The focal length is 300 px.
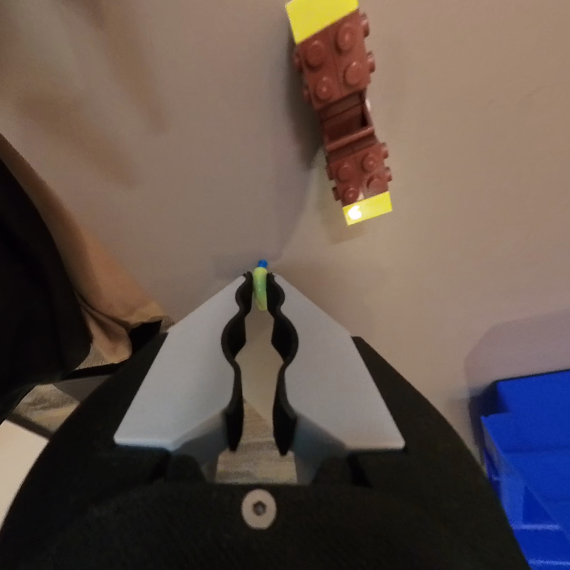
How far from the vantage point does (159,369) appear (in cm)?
7.7

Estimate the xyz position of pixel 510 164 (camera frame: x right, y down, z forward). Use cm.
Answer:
(9.0, -4.8, 13.3)

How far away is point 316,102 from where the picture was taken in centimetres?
9.0

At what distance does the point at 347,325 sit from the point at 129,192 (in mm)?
147

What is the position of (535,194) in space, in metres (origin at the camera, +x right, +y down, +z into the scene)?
(0.106, -0.038, 0.141)

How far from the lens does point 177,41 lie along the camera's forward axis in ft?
0.350

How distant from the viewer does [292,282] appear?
0.577 ft

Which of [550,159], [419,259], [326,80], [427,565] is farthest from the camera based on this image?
[419,259]

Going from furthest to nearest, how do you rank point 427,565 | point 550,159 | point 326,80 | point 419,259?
point 419,259, point 550,159, point 326,80, point 427,565

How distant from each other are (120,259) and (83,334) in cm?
11.6

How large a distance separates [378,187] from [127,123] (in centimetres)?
10.4

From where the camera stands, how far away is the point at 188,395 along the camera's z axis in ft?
0.232

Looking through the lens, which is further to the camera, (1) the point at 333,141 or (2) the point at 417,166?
(2) the point at 417,166

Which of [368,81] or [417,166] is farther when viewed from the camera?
[417,166]

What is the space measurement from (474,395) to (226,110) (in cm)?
26.4

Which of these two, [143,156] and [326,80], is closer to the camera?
[326,80]

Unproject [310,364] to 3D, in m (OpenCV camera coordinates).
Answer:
(0.007, 0.023, 0.083)

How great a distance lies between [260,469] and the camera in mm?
2308

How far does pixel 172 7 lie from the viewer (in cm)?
10.1

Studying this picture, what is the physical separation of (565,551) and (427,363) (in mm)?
244

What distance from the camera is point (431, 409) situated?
0.073m

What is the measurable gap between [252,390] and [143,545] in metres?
0.221

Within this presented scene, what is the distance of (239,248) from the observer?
0.161m
